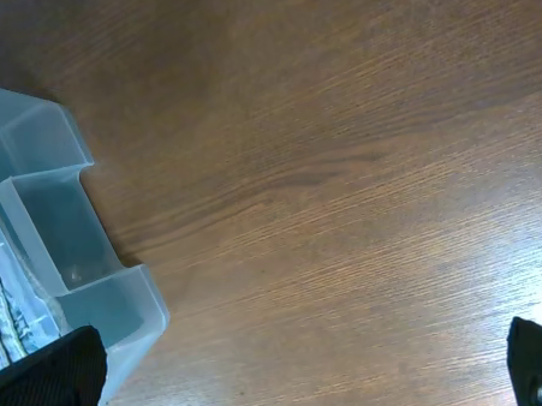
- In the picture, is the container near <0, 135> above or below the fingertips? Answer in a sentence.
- The container near <0, 135> appears above the fingertips in the picture.
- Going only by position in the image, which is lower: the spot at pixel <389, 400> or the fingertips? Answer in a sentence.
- The spot at pixel <389, 400> is lower in the image.
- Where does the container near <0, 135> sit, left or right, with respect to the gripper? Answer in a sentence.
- To line up with the container near <0, 135>, the gripper must shift left.
